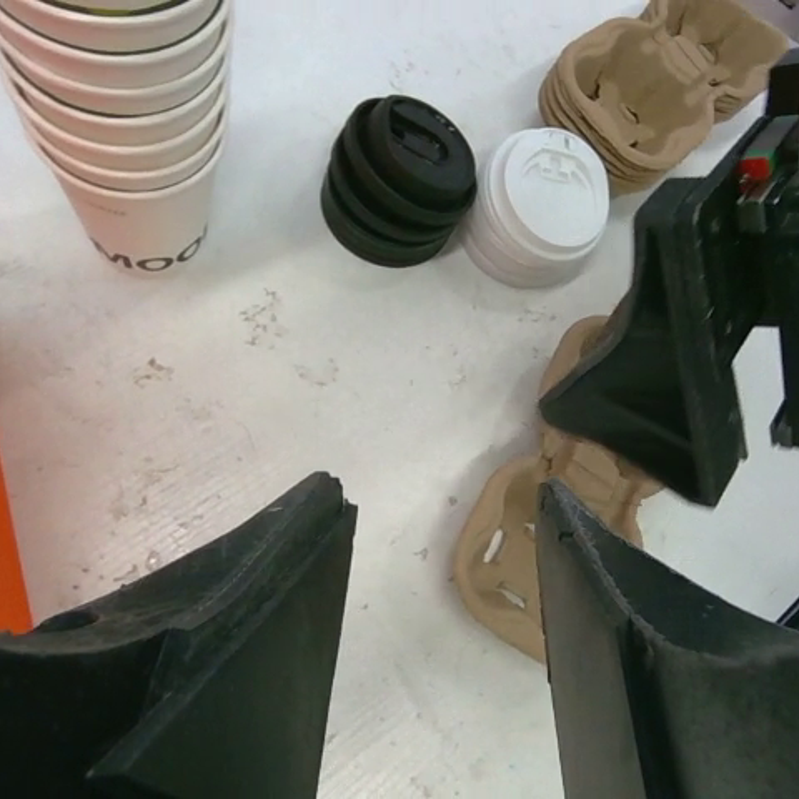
**Figure out whether the brown pulp cup carrier at (493, 566) lies left or right of the hand.**
right

